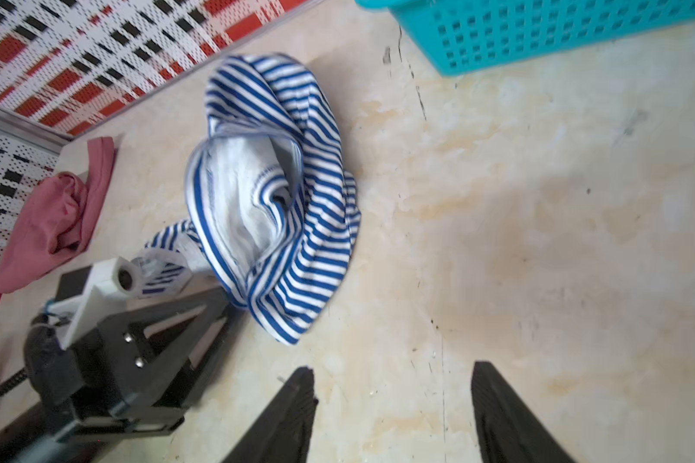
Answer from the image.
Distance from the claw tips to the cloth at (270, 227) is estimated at 16.2 cm.
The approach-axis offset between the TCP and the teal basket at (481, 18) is 18.7 cm.
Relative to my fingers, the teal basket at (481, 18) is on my right.
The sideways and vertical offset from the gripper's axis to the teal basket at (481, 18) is 6.4 cm to the right and 11.9 cm up.
